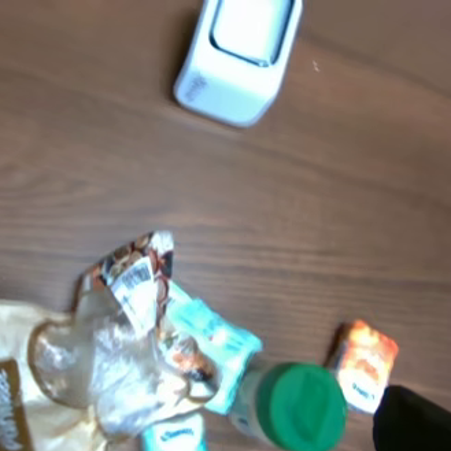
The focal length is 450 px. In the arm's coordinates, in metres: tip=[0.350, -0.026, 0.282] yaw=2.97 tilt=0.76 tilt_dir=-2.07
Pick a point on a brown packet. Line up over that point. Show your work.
Brown packet: pixel (102, 358)
Where the gripper would land: (55, 374)
Offset right in the image ≈ 0.028 m
Offset up in the image ≈ 0.013 m
Image right, in the arm's axes = (cos(yaw), sin(yaw)) = (cos(2.97), sin(2.97)) = (-0.985, 0.171)
Image up, in the arm's axes = (-sin(yaw), cos(yaw)) = (-0.171, -0.985)
Move = offset right × image right + offset up × image up = 0.028 × (-0.985, 0.171) + 0.013 × (-0.171, -0.985) = (-0.030, -0.008) m
Goal = tip + move = (0.350, -0.026) + (-0.030, -0.008) = (0.320, -0.034) m
Distance to move = √((-0.030)² + (-0.008)²) = 0.031 m
Already lined up (within 0.02 m)? 0.031 ≥ 0.02, so no
